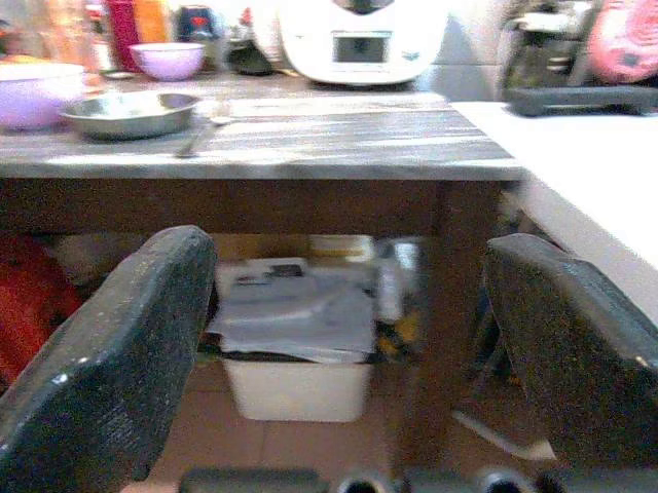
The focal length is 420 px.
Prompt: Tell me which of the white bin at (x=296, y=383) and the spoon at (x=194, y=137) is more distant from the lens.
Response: the white bin

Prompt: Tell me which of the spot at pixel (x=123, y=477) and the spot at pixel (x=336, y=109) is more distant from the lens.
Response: the spot at pixel (x=336, y=109)

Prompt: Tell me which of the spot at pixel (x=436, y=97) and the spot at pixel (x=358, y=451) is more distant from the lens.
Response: the spot at pixel (x=358, y=451)

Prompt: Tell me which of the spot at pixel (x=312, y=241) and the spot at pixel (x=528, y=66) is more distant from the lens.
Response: the spot at pixel (x=312, y=241)

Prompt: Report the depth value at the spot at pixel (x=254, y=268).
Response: 973 mm

